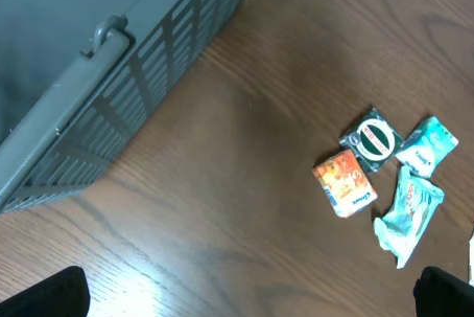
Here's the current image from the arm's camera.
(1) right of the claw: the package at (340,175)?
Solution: yes
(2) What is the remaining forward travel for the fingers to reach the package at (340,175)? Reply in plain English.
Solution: Roughly 0.312 m ahead of the tips.
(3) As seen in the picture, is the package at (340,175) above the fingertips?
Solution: Yes.
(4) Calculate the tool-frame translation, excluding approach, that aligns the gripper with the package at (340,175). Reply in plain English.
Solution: Go 0.117 m right and 0.127 m down.
